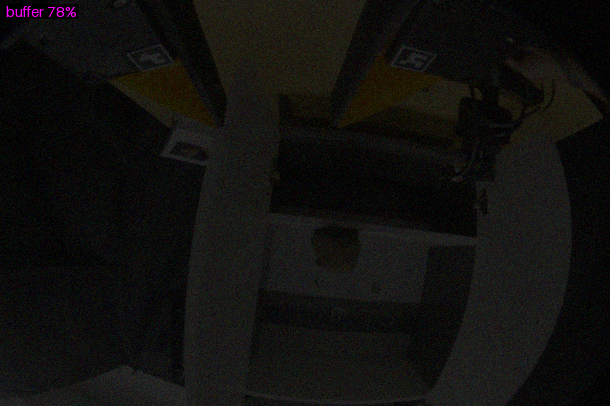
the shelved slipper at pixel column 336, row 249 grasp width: 8.3 cm
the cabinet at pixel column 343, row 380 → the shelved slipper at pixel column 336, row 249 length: 44.4 cm
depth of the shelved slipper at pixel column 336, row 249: 40.0 cm
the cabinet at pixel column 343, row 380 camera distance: 50.5 cm
